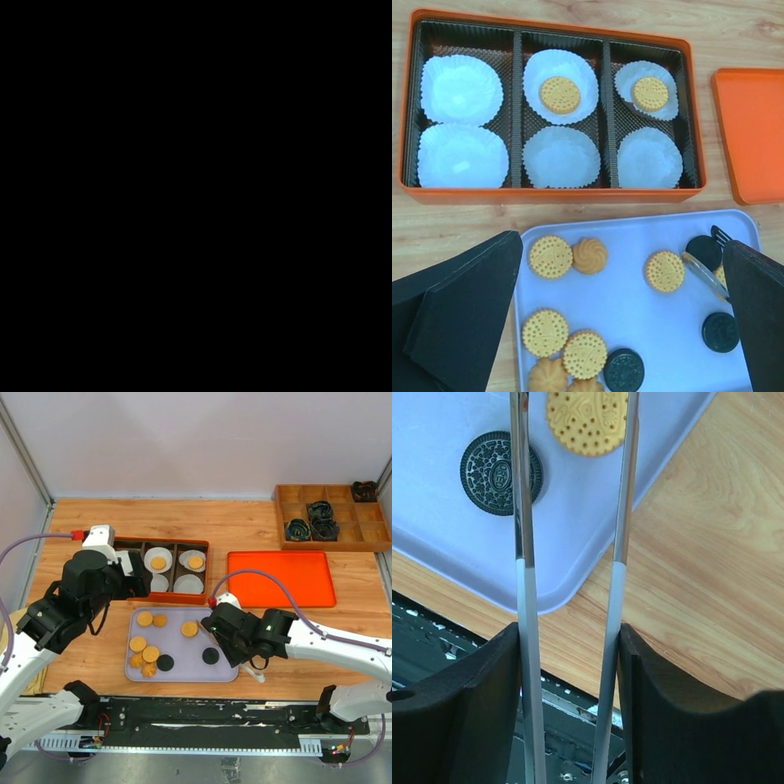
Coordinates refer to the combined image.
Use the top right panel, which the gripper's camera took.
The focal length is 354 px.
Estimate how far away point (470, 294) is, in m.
0.102
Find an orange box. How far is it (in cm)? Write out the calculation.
Location: (551, 194)
Opposite edges: (402, 103), (699, 125)
Span in pixels = sqrt((699 - 402)**2 + (125 - 103)**2) = 298 px
Real span ~ 32.4 cm
Depth = focal length * real span / span in pixels = 354 * 32.4 / 298 = 38.5 cm
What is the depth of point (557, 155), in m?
0.399
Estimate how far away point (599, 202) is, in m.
0.421
